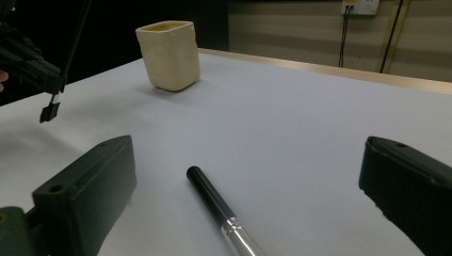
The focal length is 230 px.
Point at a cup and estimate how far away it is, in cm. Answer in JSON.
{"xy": [170, 53], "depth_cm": 38.5}
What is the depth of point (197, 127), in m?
0.32
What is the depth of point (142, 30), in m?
0.39
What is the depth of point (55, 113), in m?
0.29
